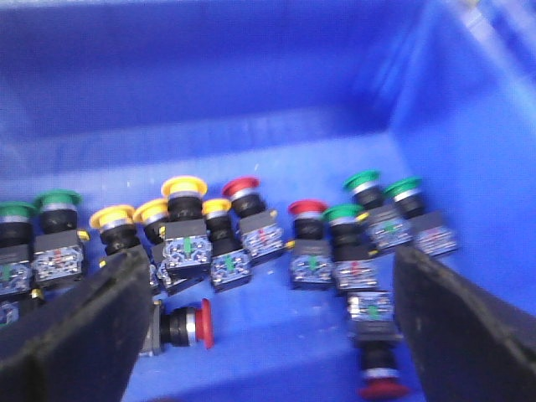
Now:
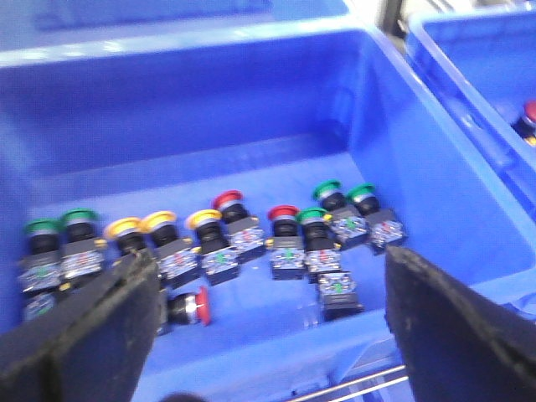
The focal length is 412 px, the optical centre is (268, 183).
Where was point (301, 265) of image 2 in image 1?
[327, 278]
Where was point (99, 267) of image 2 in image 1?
[78, 269]
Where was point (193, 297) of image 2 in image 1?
[193, 314]
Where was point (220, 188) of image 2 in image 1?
[232, 169]
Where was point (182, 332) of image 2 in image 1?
[178, 355]
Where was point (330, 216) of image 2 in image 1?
[365, 216]
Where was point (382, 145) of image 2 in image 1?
[438, 132]
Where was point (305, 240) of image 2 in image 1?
[333, 246]
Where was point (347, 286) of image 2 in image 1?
[384, 310]
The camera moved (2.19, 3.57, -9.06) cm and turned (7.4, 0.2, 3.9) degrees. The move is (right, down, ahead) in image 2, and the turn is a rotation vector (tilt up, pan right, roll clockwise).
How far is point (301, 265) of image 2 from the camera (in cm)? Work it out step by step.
In image 1: (327, 278)
Lens distortion: small
Corrected for the turn = (327, 278) rotated by (-7.4, -0.2, -3.9) degrees = (336, 332)
Disparity in y = 332 - 265 = 67 px
Pixels from centre = 332 - 183 = 149 px
Depth = (focal length × move down - pixels from centre × move ahead) / disparity = (412 × 3.57 - 149 × (-9.06)) / 67 = (1470.84 - (-1349.94)) / 67 = 2820.78 / 67 = 42.1 cm
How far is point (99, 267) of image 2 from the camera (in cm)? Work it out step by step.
In image 1: (78, 269)
Lens distortion: small
Corrected for the turn = (78, 269) rotated by (-7.4, -0.2, -3.9) degrees = (77, 340)
Disparity in y = 340 - 267 = 73 px
Pixels from centre = 340 - 183 = 157 px
Depth = (focal length × move down - pixels from centre × move ahead) / disparity = (412 × 3.57 - 157 × (-9.06)) / 73 = (1470.84 - (-1422.42)) / 73 = 2893.26 / 73 = 39.6 cm
